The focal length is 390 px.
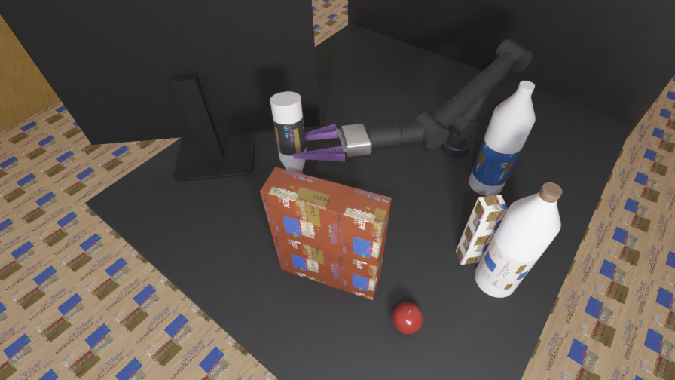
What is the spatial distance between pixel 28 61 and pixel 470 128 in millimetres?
2406

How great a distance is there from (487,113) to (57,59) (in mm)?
1148

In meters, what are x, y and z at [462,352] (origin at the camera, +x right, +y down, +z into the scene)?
(0.246, 0.320, 0.759)

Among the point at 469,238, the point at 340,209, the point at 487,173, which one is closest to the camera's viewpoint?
the point at 340,209

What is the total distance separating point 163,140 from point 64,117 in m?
0.677

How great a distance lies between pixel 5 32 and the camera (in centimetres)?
199.6

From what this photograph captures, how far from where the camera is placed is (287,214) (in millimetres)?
689

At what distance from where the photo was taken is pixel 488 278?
0.800 m

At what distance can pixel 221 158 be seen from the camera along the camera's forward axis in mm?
1083

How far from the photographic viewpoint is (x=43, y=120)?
224.3cm

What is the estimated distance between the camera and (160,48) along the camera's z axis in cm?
84.7

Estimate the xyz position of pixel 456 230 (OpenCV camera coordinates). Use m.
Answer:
(0.292, 0.098, 0.940)

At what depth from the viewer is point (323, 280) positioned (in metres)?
0.843

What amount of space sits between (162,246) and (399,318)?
58.3 cm

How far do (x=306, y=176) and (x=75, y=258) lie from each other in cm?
147.6

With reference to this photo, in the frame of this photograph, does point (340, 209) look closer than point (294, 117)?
Yes

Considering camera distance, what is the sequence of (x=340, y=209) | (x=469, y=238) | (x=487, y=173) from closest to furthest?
(x=340, y=209), (x=469, y=238), (x=487, y=173)

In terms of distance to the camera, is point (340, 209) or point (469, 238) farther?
point (469, 238)

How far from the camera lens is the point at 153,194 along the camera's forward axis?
40.60 inches

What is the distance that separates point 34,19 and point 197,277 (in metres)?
0.622

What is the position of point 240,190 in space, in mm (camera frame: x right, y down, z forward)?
(-260, 1, 1035)

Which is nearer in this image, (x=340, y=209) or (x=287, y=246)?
(x=340, y=209)

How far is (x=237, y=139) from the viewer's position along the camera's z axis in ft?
3.765
